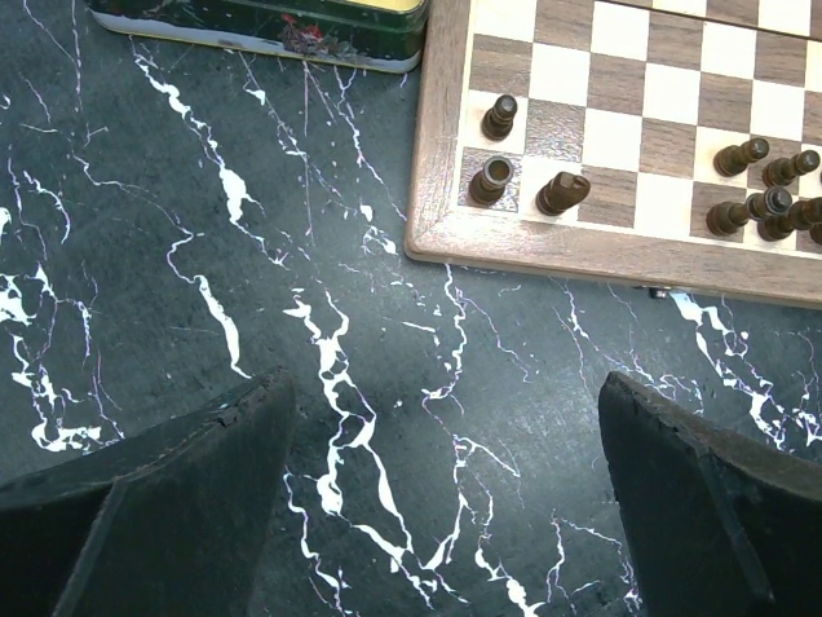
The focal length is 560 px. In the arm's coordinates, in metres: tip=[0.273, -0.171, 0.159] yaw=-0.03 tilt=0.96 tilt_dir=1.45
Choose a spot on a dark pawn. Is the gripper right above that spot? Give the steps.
Dark pawn: at (743, 154)
Going straight down, the gripper lands at: (410, 371)
Gap right in the image ≈ 0.161 m
Gap up in the image ≈ 0.108 m
Image right, in the arm's axes = (cos(yaw), sin(yaw)) = (cos(-0.03), sin(-0.03)) = (1.000, -0.030)
Image up, in the arm's axes = (-sin(yaw), cos(yaw)) = (0.030, 1.000)
Move = gap right · image right + gap up · image up = 0.161 · (1.000, -0.030) + 0.108 · (0.030, 1.000) = (0.164, 0.103) m
Goal = tip + move = (0.273, -0.171) + (0.164, 0.103) = (0.437, -0.068) m
Distance to move = √(0.164² + 0.103²) = 0.194 m
Lined up (within 0.02 m)? 0.194 ≥ 0.02, so no
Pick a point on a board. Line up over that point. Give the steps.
Board: at (644, 87)
Going straight down, the gripper lands at: (410, 371)
Gap right in the image ≈ 0.118 m
Gap up in the image ≈ 0.148 m
Image right, in the arm's axes = (cos(yaw), sin(yaw)) = (cos(-0.03), sin(-0.03)) = (1.000, -0.030)
Image up, in the arm's axes = (-sin(yaw), cos(yaw)) = (0.030, 1.000)
Move = gap right · image right + gap up · image up = 0.118 · (1.000, -0.030) + 0.148 · (0.030, 1.000) = (0.122, 0.144) m
Goal = tip + move = (0.273, -0.171) + (0.122, 0.144) = (0.395, -0.027) m
Distance to move = √(0.122² + 0.144²) = 0.189 m
Lined up already (within 0.02 m)? 0.189 ≥ 0.02, so no
